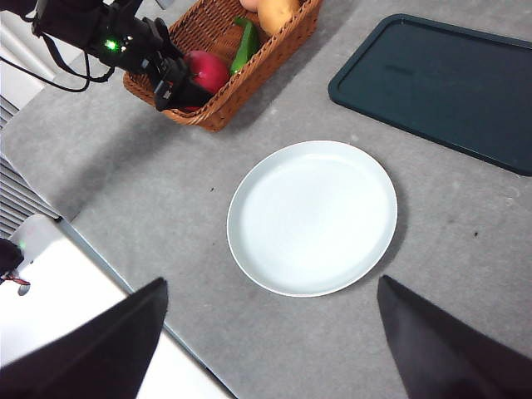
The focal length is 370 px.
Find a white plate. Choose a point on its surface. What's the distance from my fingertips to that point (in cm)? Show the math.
Where the fingertips would meet: at (275, 288), depth ≈ 12.3 cm
White plate: at (312, 216), depth ≈ 41.0 cm
Ahead = object depth - fingertip depth = 41.0 - 12.3 = 28.7 cm
Right of the fingertips ≈ 4.2 cm
Down from the fingertips ≈ -1.0 cm
Distance = √(ahead² + right² + down²) = √(28.7² + 4.2² + (-1.0)²) = 29.0 cm
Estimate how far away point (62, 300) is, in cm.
46.4
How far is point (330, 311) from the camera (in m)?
0.360
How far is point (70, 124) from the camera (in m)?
0.641
